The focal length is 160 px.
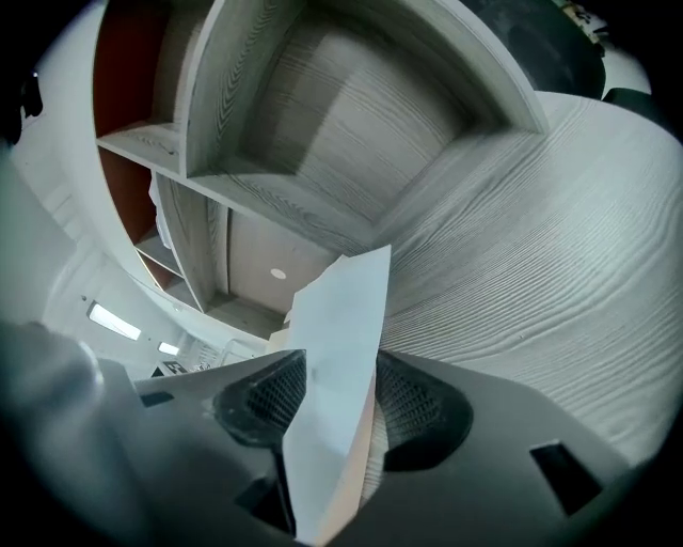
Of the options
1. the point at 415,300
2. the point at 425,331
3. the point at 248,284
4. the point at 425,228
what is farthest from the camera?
the point at 248,284

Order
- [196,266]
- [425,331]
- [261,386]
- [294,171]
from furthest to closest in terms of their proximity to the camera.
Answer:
[196,266] > [294,171] > [425,331] > [261,386]

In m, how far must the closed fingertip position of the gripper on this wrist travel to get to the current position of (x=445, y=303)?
0.10

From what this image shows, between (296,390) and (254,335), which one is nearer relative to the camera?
(296,390)

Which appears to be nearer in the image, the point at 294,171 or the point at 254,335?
the point at 294,171

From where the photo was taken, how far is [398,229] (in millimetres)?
213

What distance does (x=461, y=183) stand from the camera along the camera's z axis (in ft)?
0.45

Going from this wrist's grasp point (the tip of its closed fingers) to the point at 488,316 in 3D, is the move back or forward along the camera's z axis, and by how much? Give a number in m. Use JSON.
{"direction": "back", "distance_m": 0.026}

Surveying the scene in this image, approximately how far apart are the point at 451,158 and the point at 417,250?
0.14 m

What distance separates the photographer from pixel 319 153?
22.2 cm

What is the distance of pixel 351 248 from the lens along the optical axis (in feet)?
0.74

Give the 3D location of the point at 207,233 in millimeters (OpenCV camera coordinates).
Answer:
(-353, -103, 353)

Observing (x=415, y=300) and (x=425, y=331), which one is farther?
(x=415, y=300)

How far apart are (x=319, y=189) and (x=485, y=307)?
0.28m

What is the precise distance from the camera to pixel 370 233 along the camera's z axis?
27.7 cm

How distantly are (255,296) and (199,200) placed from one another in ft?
1.50

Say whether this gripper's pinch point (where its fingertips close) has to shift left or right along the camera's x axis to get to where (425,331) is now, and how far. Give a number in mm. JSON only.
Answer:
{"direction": "right", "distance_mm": 78}

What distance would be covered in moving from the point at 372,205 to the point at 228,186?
23.0 centimetres

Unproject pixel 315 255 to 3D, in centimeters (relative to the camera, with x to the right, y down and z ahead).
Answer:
(-6.2, -4.1, 40.4)

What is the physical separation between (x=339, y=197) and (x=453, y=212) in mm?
195

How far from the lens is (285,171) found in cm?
24.3

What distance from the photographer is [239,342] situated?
1.84 m

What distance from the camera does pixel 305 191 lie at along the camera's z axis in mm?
244

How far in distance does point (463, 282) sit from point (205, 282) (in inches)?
26.30

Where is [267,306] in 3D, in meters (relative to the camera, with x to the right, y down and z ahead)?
(-0.327, 0.153, 0.683)

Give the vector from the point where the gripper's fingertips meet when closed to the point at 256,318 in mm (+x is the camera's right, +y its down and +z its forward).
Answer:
(-366, 157, 555)

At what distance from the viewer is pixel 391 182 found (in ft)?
0.80
